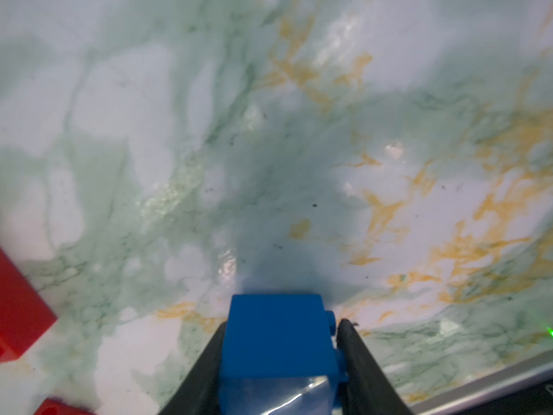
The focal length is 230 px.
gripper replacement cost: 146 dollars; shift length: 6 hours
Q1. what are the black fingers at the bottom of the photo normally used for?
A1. gripping and picking things up

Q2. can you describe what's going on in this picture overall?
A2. a dark gripper at the bottom edge is around a blue block, above a shiny marbled surface in white, green and yellow-orange. there are bits of red objects at the left edge, and a metallic edge with something dark beside it in the lower right corner.

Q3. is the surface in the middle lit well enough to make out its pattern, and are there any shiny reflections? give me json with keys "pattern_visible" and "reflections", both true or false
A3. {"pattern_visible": true, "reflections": true}

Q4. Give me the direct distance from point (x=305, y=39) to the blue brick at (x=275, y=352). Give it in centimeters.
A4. About 8.9 cm

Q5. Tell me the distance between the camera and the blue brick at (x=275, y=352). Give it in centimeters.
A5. About 7.4 cm

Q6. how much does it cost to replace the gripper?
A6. 146 dollars

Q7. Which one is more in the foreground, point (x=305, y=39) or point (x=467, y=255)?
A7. Point (x=305, y=39)

